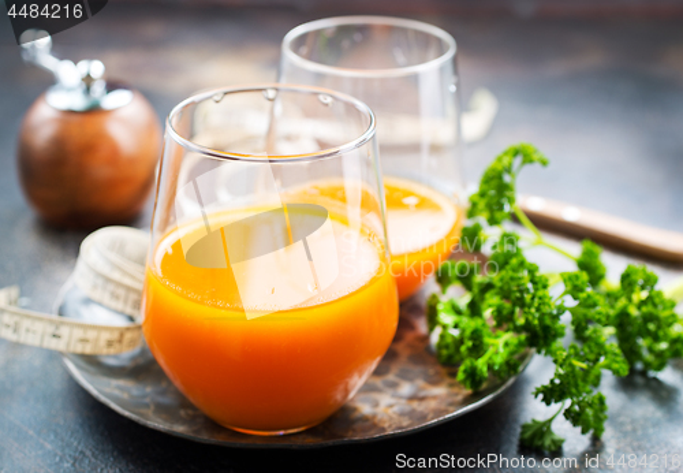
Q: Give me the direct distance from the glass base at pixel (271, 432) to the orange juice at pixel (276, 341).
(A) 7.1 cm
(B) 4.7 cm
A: (B) 4.7 cm
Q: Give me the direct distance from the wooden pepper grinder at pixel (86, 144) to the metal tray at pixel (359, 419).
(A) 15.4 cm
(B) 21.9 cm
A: (B) 21.9 cm
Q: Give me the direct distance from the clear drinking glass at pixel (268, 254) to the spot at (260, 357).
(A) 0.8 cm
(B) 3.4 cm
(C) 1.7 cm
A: (B) 3.4 cm
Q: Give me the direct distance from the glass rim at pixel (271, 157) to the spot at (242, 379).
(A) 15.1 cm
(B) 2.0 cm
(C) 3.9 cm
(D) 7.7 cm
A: (D) 7.7 cm
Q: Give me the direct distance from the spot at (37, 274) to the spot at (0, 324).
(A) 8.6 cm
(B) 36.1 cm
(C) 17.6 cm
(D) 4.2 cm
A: (A) 8.6 cm
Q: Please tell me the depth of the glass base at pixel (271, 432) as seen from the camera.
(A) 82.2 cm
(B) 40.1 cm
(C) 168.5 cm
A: (B) 40.1 cm
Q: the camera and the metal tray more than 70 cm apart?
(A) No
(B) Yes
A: (A) No
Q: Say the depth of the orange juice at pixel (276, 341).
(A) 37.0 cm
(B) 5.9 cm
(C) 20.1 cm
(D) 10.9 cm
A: (A) 37.0 cm
